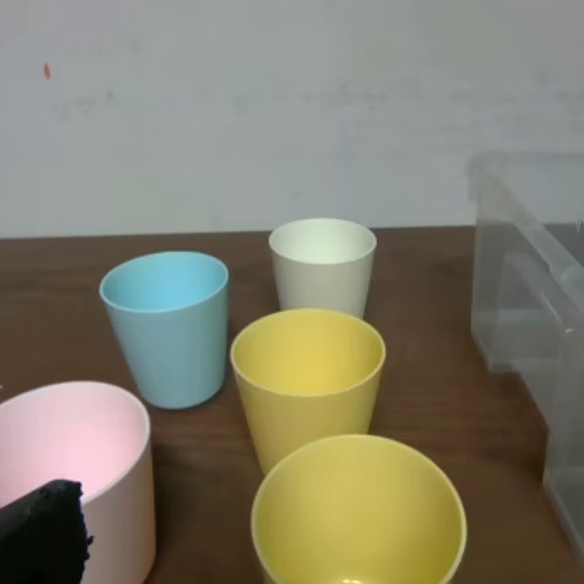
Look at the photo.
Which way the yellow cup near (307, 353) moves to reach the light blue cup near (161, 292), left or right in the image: left.
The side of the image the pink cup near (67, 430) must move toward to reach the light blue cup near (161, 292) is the right.
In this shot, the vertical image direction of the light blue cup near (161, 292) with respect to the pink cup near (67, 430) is up.
